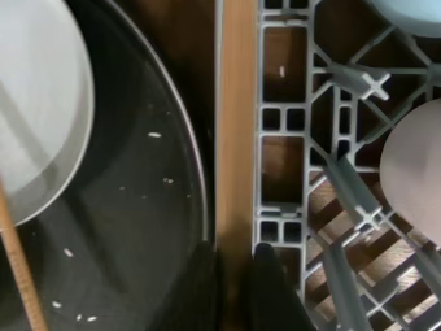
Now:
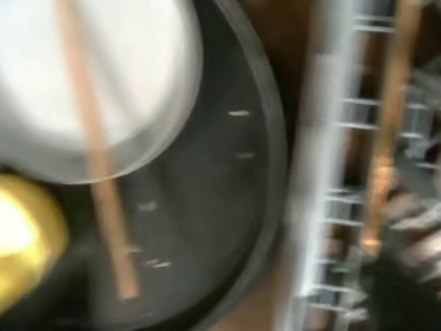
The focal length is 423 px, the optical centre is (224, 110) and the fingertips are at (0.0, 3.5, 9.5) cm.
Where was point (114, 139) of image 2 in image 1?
[20, 179]
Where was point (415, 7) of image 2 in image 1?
out of view
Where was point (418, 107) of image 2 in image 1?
[343, 105]
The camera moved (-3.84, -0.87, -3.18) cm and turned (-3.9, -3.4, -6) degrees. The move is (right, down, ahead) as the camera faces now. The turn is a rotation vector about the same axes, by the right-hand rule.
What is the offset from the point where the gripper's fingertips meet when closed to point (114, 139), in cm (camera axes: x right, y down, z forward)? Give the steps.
In image 1: (20, 179)
Lens distortion: small
With the camera's turn undone = (20, 179) rotated by (3.9, 3.4, 6) degrees = (47, 129)
Parallax in x = 47 − 114 = -67 px
Pixels from centre = 47 − 224 = -177 px
Depth = (focal length × move right − pixels from centre × move ahead) ÷ parallax = (423 × (-3.84) − (-177) × (-3.18)) ÷ (-67) = (-1624.32 − 562.86) ÷ (-67) = -2187.18 ÷ (-67) = 32.6 cm
Right of the camera = (x − centre x) × depth ÷ focal length = (114 − 224) × 32.6 ÷ 423 = -8.5 cm
Down from the camera = (y − centre y) × depth ÷ focal length = (139 − 110) × 32.6 ÷ 423 = 2.2 cm
Offset = (right, down, depth) − fingertips = (-8.5, 2.2, 32.6) − (0.0, 3.5, 9.5) = (-8.5, -1.3, 23.1) cm
Would closing now pinch that exact spot? no
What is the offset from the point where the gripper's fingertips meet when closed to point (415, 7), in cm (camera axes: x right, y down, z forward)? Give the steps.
In image 1: out of view, so can't triangulate
Estimated depth ≈ 25.7 cm
Right of the camera = (x − centre x) × depth ÷ focal length = (415 − 224) × 25.7 ÷ 423 = 11.6 cm
Down from the camera = (y − centre y) × depth ÷ focal length = (7 − 110) × 25.7 ÷ 423 = -6.3 cm
Offset = (right, down, depth) − fingertips = (11.6, -6.3, 25.7) − (0.0, 3.5, 9.5) = (11.6, -9.8, 16.2) cm
Would closing now pinch that exact spot? no
